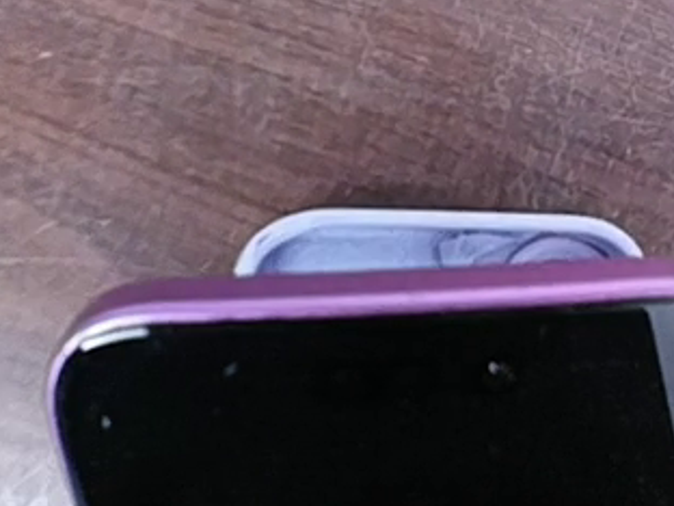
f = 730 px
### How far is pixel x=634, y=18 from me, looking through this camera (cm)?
It's 13.8 cm away.

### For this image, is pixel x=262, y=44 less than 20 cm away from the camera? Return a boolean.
true

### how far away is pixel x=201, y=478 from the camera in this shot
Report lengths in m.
Around 0.069 m.

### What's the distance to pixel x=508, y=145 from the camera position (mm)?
It's about 137 mm away.

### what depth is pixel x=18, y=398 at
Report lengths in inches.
It's roughly 5.4 in from the lens.

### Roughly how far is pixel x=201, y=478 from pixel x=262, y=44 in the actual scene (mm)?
It comes to 93 mm.

